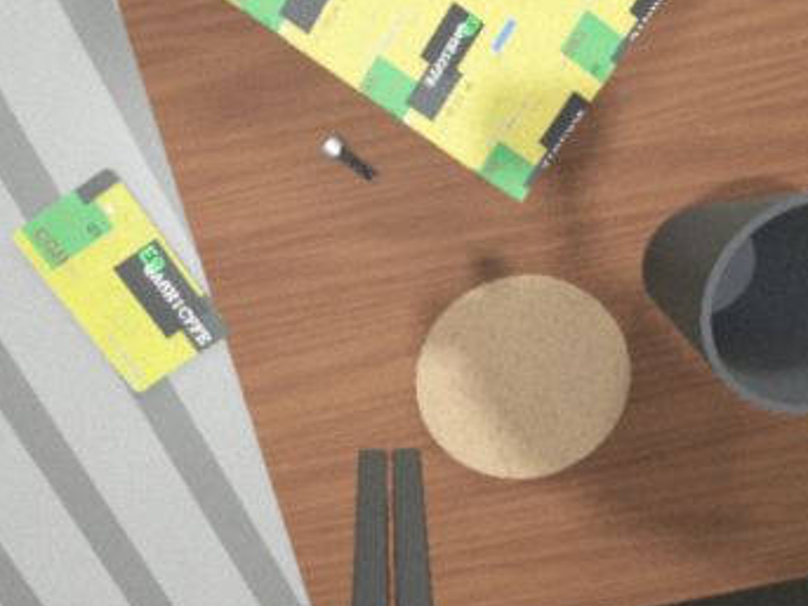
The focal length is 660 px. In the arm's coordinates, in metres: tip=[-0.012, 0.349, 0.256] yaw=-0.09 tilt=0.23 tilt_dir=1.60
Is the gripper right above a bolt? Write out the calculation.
Bolt: pixel (347, 159)
Going straight down, the gripper lands at: (398, 256)
Offset right in the image ≈ -0.021 m
Offset up in the image ≈ 0.041 m
Image right, in the arm's axes = (cos(yaw), sin(yaw)) = (cos(-0.09), sin(-0.09)) = (0.996, -0.090)
Image up, in the arm's axes = (-sin(yaw), cos(yaw)) = (0.090, 0.996)
Move = offset right × image right + offset up × image up = -0.021 × (0.996, -0.090) + 0.041 × (0.090, 0.996) = (-0.017, 0.043) m
Target = tip + move = (-0.012, 0.349) + (-0.017, 0.043) = (-0.029, 0.392) m
Length of the move = √((-0.017)² + 0.043²) = 0.046 m
Lined up (within 0.02 m)? 0.046 ≥ 0.02, so no
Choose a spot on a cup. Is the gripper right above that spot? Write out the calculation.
Cup: pixel (792, 293)
Going straight down, the gripper lands at: (398, 256)
Offset right in the image ≈ 0.157 m
Offset up in the image ≈ -0.013 m
Image right, in the arm's axes = (cos(yaw), sin(yaw)) = (cos(-0.09), sin(-0.09)) = (0.996, -0.090)
Image up, in the arm's axes = (-sin(yaw), cos(yaw)) = (0.090, 0.996)
Move = offset right × image right + offset up × image up = 0.157 × (0.996, -0.090) + (-0.013) × (0.090, 0.996) = (0.155, -0.027) m
Target = tip + move = (-0.012, 0.349) + (0.155, -0.027) = (0.143, 0.322) m
Length of the move = √(0.155² + (-0.027)²) = 0.157 m
Lined up (within 0.02 m)? 0.157 ≥ 0.02, so no
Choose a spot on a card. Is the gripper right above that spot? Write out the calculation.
Card: pixel (121, 281)
Going straight down, the gripper lands at: (398, 256)
Offset right in the image ≈ -0.122 m
Offset up in the image ≈ -0.010 m
Image right, in the arm's axes = (cos(yaw), sin(yaw)) = (cos(-0.09), sin(-0.09)) = (0.996, -0.090)
Image up, in the arm's axes = (-sin(yaw), cos(yaw)) = (0.090, 0.996)
Move = offset right × image right + offset up × image up = -0.122 × (0.996, -0.090) + (-0.010) × (0.090, 0.996) = (-0.122, 0.001) m
Target = tip + move = (-0.012, 0.349) + (-0.122, 0.001) = (-0.134, 0.350) m
Length of the move = √((-0.122)² + 0.001²) = 0.122 m
Lined up (within 0.02 m)? 0.122 ≥ 0.02, so no
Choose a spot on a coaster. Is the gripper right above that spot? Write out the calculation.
Coaster: pixel (521, 376)
Going straight down, the gripper lands at: (398, 256)
Offset right in the image ≈ 0.055 m
Offset up in the image ≈ -0.055 m
Image right, in the arm's axes = (cos(yaw), sin(yaw)) = (cos(-0.09), sin(-0.09)) = (0.996, -0.090)
Image up, in the arm's axes = (-sin(yaw), cos(yaw)) = (0.090, 0.996)
Move = offset right × image right + offset up × image up = 0.055 × (0.996, -0.090) + (-0.055) × (0.090, 0.996) = (0.050, -0.060) m
Target = tip + move = (-0.012, 0.349) + (0.050, -0.060) = (0.038, 0.289) m
Length of the move = √(0.050² + (-0.060)²) = 0.078 m
Lined up (within 0.02 m)? 0.078 ≥ 0.02, so no
